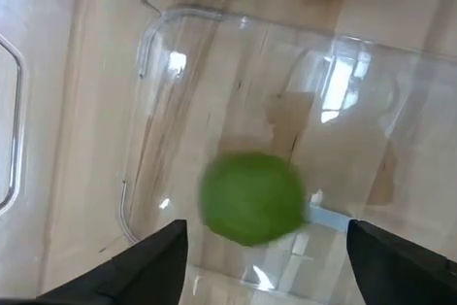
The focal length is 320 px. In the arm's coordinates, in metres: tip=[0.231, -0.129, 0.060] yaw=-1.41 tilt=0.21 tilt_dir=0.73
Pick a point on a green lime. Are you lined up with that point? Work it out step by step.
Green lime: pixel (252, 197)
Going straight down, the gripper lands at: (271, 210)
Gap right in the picture: about -0.008 m
Gap up in the picture: about 0.005 m
Picture right, in the arm's axes = (cos(yaw), sin(yaw)) = (cos(-1.41), sin(-1.41)) = (0.160, -0.987)
Picture up, in the arm's axes = (-sin(yaw), cos(yaw)) = (0.987, 0.160)
Move = gap right * picture right + gap up * picture up = -0.008 * (0.160, -0.987) + 0.005 * (0.987, 0.160) = (0.004, 0.009) m
New position = tip + move = (0.231, -0.129) + (0.004, 0.009) = (0.235, -0.120) m
Distance to move = sqrt(0.004^2 + 0.009^2) = 0.010 m
Lined up (within 0.02 m)? 0.010 < 0.02, so yes
